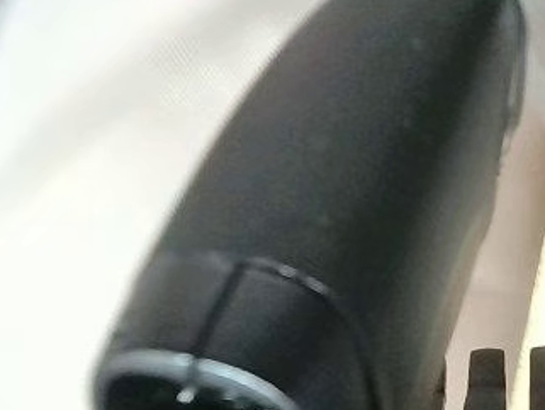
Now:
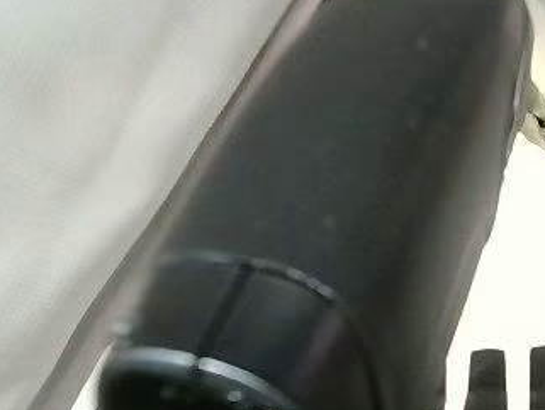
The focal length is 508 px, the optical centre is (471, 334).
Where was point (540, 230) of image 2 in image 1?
out of view
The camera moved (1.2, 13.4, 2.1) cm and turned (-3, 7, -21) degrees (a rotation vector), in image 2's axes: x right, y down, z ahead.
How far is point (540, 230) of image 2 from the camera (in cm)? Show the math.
Match in image 1: out of view, so can't triangulate
Depth: about 60.7 cm
